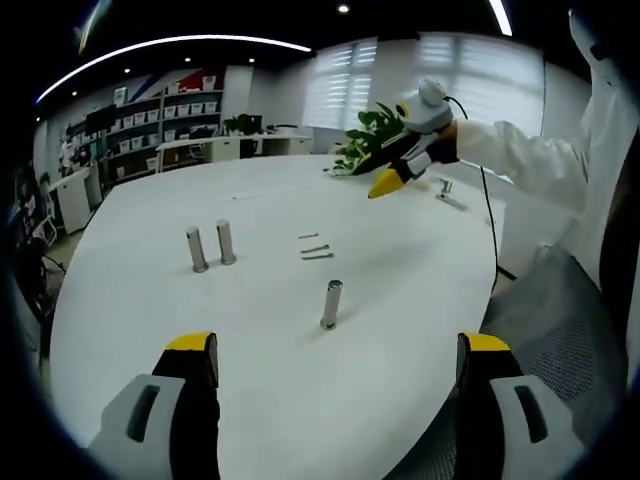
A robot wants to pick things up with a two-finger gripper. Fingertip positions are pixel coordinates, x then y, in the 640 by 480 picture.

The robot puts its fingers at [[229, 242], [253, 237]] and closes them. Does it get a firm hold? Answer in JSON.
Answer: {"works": false, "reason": "finger_hits_object"}

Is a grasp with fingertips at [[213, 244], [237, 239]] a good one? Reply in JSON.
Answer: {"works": true}

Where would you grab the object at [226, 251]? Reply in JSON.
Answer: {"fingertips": [[210, 245], [237, 236]]}

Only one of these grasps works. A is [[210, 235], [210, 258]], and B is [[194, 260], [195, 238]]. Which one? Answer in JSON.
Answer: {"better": "B", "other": "slips"}

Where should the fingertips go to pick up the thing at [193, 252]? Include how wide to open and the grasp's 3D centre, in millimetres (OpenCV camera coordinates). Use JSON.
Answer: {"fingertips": [[183, 252], [209, 245]], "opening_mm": 42, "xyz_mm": [-194, 7, 254]}

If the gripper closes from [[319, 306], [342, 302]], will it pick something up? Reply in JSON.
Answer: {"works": true}

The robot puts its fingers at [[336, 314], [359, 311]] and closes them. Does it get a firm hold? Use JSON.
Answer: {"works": false, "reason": "finger_hits_object"}

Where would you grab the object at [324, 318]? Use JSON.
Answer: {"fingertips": [[315, 291], [348, 319]]}

